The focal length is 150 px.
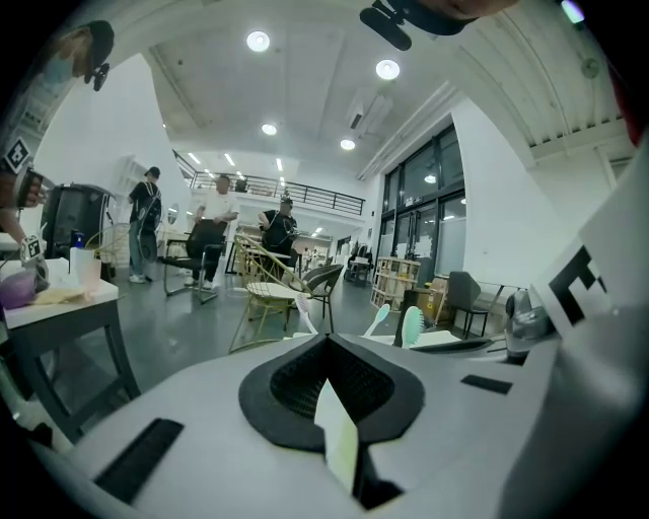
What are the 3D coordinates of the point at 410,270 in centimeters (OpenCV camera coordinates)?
(138.9, 19.0, 232.0)

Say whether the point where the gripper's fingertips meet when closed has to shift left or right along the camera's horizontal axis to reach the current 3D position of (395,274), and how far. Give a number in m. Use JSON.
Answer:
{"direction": "right", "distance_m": 1.117}

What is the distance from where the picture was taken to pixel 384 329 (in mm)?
1632

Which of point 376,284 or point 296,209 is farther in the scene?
point 296,209

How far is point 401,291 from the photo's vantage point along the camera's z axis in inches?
92.01

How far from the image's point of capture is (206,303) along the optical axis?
1422mm

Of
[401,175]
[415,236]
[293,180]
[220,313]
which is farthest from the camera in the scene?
[293,180]

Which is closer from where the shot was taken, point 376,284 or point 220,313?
point 220,313

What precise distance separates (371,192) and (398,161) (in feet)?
5.350

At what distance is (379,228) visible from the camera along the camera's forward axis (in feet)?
17.570

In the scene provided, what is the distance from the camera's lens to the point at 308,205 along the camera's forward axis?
566.4 cm

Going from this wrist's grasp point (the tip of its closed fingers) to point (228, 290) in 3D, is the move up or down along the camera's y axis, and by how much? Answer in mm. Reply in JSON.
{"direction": "down", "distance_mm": 424}

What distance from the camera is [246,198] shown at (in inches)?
203.21

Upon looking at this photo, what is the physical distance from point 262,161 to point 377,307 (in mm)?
7290

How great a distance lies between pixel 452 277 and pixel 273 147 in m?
7.157

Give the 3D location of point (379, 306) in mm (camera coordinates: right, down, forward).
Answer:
(895, 795, 2383)

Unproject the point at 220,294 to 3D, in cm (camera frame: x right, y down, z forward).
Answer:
(-141.1, 48.4, 179.5)

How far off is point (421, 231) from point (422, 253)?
0.596 metres

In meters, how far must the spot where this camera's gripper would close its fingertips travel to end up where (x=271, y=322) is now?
1.476

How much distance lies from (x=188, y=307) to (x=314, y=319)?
4.471ft

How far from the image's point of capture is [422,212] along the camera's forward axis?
3518 millimetres

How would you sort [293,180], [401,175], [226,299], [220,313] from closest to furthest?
[220,313]
[226,299]
[401,175]
[293,180]

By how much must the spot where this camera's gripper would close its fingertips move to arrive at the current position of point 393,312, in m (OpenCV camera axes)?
(1.108, 0.832, 2.186)

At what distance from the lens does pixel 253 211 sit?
5826mm

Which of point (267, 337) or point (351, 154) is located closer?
point (267, 337)

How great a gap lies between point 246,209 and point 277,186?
1.553 metres

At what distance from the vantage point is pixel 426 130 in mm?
2767
